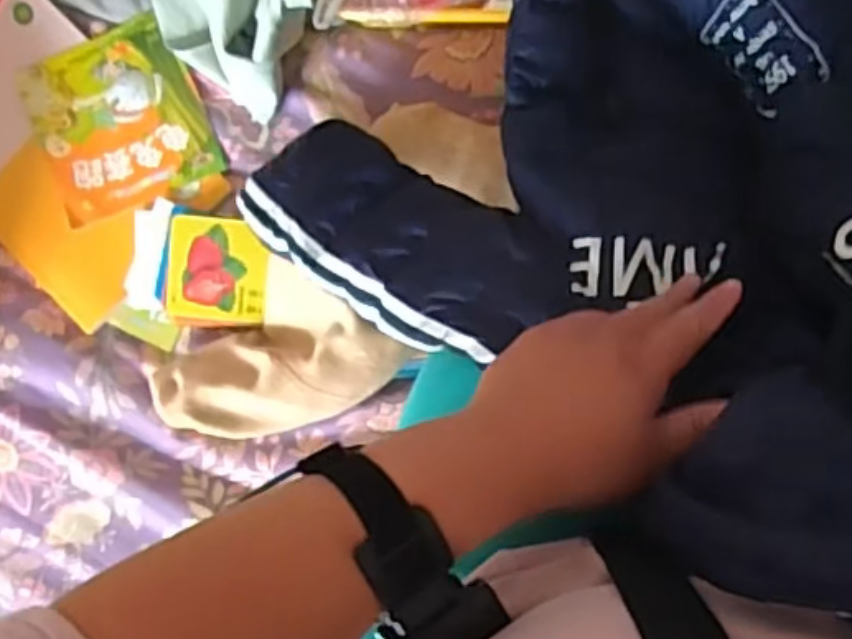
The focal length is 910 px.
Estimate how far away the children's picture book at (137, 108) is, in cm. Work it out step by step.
Edges: (128, 22), (205, 204)
Physical size ≈ 16.0 cm
Size in the image = √((205 − 128)² + (204 − 22)²) = 198 px
Depth = focal length × physical size / size in the image = 910 × 16.0 / 198 = 73.5 cm
